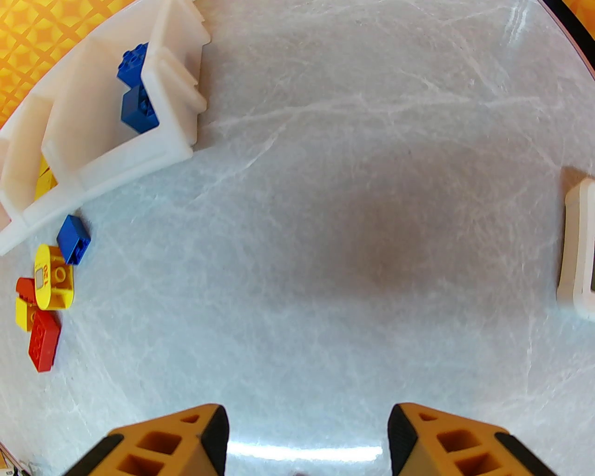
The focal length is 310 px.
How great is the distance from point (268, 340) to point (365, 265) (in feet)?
0.239

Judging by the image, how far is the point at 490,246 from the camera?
16.0 centimetres

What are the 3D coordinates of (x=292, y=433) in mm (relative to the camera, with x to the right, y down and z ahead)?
(-5, 113, 174)

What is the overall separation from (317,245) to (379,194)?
0.157 ft

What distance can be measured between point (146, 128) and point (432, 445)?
27.5cm

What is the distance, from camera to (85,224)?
24.1 cm

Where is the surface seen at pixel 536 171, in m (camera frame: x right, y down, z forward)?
(0.158, -0.056, 0.155)

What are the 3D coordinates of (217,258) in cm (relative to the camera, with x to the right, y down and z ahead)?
(-5.4, 0.2, 20.0)

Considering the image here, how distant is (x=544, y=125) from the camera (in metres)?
0.155

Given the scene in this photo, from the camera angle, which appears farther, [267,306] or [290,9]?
[290,9]

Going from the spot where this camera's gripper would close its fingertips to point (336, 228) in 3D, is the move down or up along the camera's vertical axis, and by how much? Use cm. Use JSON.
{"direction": "up", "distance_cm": 6.4}

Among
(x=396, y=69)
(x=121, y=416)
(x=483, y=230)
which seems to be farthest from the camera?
(x=121, y=416)

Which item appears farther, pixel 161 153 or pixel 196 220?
pixel 196 220

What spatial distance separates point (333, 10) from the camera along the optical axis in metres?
0.207

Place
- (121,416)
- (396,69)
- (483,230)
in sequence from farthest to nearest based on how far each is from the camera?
1. (121,416)
2. (396,69)
3. (483,230)

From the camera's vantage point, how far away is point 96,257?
231 mm

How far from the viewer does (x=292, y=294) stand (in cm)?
18.5

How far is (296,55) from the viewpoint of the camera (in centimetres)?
20.7

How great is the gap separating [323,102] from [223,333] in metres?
0.168

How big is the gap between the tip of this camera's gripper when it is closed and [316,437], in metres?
0.103

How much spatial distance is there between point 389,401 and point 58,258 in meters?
0.299

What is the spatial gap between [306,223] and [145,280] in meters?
0.129

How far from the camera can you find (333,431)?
0.168 m

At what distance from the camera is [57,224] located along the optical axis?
0.257 metres

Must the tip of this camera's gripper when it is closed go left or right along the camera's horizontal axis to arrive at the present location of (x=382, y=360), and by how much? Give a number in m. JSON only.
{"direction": "right", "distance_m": 0.045}

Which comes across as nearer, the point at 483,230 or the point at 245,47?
the point at 483,230

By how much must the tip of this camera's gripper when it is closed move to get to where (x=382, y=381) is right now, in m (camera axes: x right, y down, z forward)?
(0.045, 0.024, 0.076)
